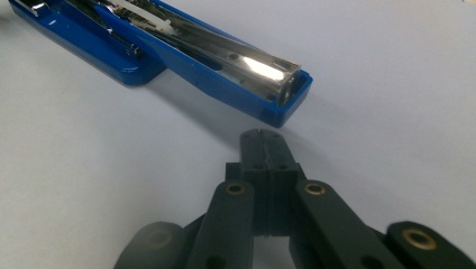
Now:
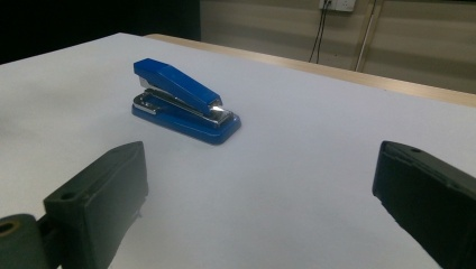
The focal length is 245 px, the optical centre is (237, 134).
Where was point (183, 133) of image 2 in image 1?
[85, 58]
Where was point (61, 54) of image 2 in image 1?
out of view
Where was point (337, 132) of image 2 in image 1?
[353, 82]
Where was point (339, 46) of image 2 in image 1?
out of view
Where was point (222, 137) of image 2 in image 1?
[143, 74]
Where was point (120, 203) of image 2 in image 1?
on the gripper
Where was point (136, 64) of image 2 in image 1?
out of view
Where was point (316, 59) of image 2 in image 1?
out of view
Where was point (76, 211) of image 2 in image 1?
on the gripper
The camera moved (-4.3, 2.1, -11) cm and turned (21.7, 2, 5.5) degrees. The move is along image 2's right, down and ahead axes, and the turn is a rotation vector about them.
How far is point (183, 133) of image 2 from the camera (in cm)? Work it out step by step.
Match in image 1: (85, 58)
Lens distortion: small
With the camera's turn undone = (85, 58) rotated by (-21.7, -2, -5.5) degrees = (76, 167)
Parallax in x = 76 - 183 = -107 px
Pixels from centre = 76 - 237 = -161 px
Depth = (focal length × move right - pixels from centre × move ahead) / parallax = (245 × (-4.3) - (-161) × (-11)) / (-107) = (-1053.5 - 1771) / (-107) = -2824.5 / (-107) = 26.4 cm
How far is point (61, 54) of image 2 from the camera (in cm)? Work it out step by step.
Match in image 1: out of view, so can't triangulate
Estimated depth ≈ 47.8 cm
